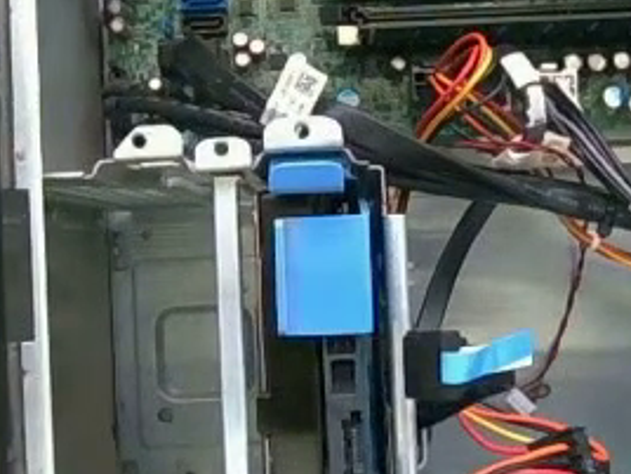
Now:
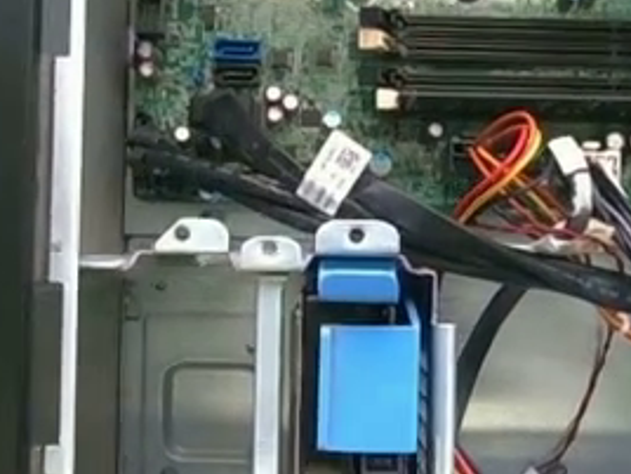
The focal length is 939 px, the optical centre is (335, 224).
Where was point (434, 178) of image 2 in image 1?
[401, 111]
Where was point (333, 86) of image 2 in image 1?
[298, 30]
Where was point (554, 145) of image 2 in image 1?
[506, 61]
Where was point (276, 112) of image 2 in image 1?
[244, 57]
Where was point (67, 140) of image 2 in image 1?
[24, 57]
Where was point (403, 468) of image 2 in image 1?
[363, 350]
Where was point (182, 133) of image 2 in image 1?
[155, 83]
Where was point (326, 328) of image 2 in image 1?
[279, 221]
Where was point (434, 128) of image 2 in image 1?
[397, 62]
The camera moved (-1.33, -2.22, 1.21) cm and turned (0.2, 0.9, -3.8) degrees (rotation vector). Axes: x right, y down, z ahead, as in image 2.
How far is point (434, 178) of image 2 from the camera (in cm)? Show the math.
Same point in image 1: (401, 111)
Lens distortion: small
With the camera's turn undone = (401, 111) rotated by (-0.2, -0.9, 3.8) degrees = (393, 119)
Disparity in y = 119 - 178 = -59 px
Pixels from centre = 119 - 224 = -105 px
Depth = (focal length * move down - pixels from centre * move ahead) / disparity = (939 * (-2.22) - (-105) * 1.21) / (-59) = (-2084.58 - (-127.05)) / (-59) = -1957.53 / (-59) = 33.2 cm
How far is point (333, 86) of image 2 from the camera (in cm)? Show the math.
Same point in image 1: (298, 30)
Lens distortion: small
With the camera's turn undone = (298, 30) rotated by (-0.2, -0.9, 3.8) degrees = (296, 31)
Disparity in y = 31 - 86 = -55 px
Pixels from centre = 31 - 224 = -193 px
Depth = (focal length * move down - pixels from centre * move ahead) / disparity = (939 * (-2.22) - (-193) * 1.21) / (-55) = (-2084.58 - (-233.53)) / (-55) = -1851.05 / (-55) = 33.7 cm
